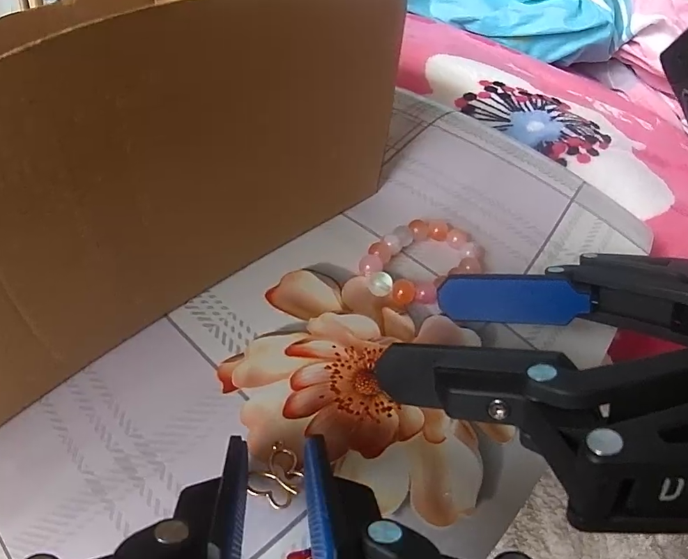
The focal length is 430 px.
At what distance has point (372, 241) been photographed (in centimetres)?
19.8

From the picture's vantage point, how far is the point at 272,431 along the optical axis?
0.419ft

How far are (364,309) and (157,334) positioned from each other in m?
0.080

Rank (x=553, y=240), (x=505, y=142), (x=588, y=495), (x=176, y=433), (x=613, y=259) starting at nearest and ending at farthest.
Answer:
(x=588, y=495) < (x=176, y=433) < (x=613, y=259) < (x=553, y=240) < (x=505, y=142)

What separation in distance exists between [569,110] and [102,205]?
1.131ft

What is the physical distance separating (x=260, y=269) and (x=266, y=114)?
2.67 inches

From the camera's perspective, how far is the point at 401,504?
11.6 centimetres

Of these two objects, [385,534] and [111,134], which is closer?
[385,534]

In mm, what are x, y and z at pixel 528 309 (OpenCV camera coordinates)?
(69, 9, 150)

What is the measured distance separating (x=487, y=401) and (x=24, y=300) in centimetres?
12.7

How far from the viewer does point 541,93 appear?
316mm

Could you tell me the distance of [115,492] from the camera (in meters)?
0.105

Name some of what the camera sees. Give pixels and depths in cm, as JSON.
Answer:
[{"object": "cardboard box", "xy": [47, 215], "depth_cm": 9.0}, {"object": "gold butterfly charm", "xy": [278, 484], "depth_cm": 11.6}, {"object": "tablecloth", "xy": [102, 438], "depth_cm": 11.6}]

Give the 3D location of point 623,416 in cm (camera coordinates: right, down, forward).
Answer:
(6.4, 2.6, 7.7)

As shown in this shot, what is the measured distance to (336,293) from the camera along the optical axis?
0.566ft

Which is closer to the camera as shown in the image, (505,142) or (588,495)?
(588,495)

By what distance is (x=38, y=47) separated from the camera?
0.065 metres

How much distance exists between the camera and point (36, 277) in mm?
97
